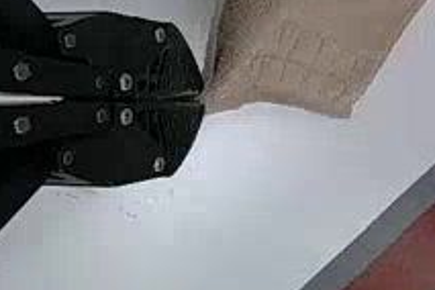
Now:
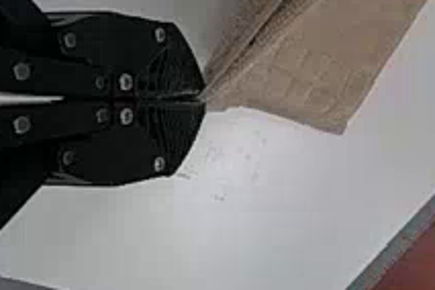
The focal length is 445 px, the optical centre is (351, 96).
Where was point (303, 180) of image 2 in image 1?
[233, 200]
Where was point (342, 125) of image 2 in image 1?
moved
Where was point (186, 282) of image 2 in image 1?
out of view
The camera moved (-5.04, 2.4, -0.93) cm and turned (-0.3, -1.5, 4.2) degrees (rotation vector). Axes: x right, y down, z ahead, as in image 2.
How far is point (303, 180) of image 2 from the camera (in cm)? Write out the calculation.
Same point in image 1: (233, 200)
Lens distortion: small
With the camera's turn undone = (233, 200) rotated by (0.3, 1.5, -4.2) degrees = (253, 205)
Shift in x = 253 - 303 = -50 px
Pixels from centre = 253 - 351 = -98 px
Depth = (focal length · move right - pixels from centre · move ahead) / shift = (445 · (-5.04) - (-98) · (-0.93)) / (-50) = (-2242.8 - 91.14) / (-50) = -2333.94 / (-50) = 46.7 cm
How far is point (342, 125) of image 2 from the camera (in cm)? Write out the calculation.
Same point in image 1: it moved, so can't triangulate
Depth ≈ 45.4 cm
